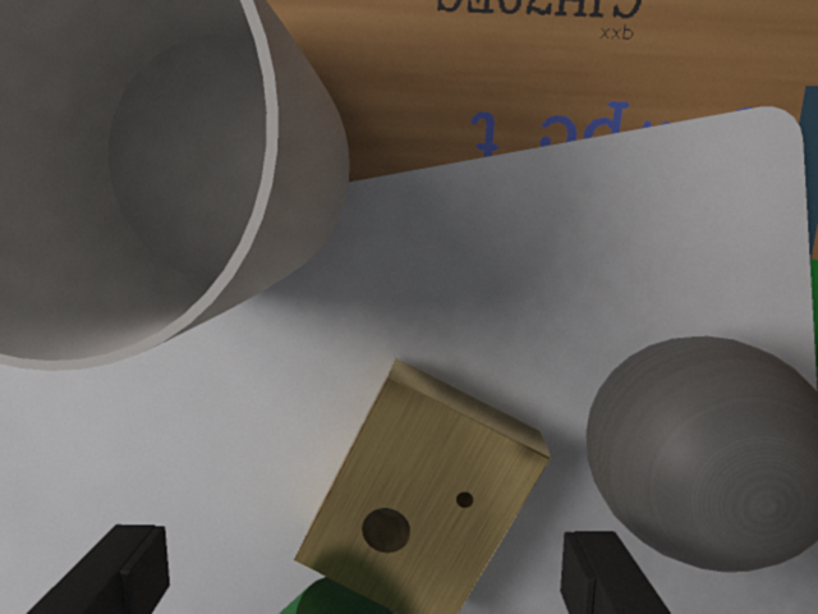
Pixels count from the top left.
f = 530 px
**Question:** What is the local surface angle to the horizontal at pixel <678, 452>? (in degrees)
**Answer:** 37 degrees

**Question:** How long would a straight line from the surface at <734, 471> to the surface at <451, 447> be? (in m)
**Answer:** 0.069 meters

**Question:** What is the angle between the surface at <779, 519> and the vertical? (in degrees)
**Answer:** 80 degrees

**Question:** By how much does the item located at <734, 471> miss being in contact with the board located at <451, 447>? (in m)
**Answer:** 0.010 meters

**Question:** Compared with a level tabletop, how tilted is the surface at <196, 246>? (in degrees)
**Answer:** 0 degrees

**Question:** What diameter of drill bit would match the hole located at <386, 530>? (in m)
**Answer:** 0.014 meters

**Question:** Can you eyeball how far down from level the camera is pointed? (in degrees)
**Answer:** 80 degrees

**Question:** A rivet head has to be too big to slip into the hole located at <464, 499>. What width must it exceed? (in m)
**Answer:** 0.005 meters

